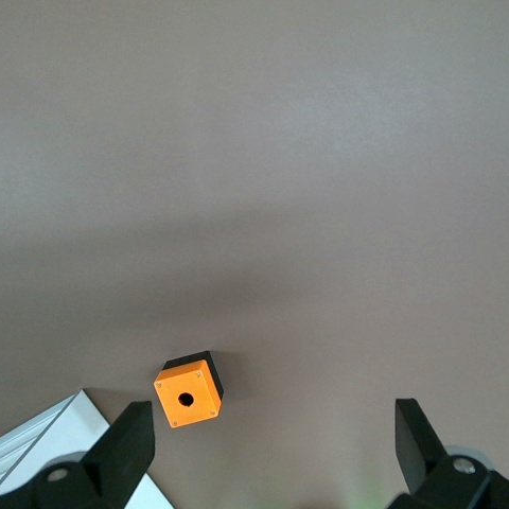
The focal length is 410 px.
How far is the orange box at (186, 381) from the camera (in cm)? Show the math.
Physical span ≈ 9.5 cm
Edges: (179, 358), (199, 420)
Span in the image = √((199 − 179)² + (420 − 358)²) = 65 px
Distance = focal length × physical span / span in the image = 410 × 9.5 / 65 = 59.9 cm
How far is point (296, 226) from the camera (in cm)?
59.3
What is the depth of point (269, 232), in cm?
59.5
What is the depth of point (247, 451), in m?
0.677
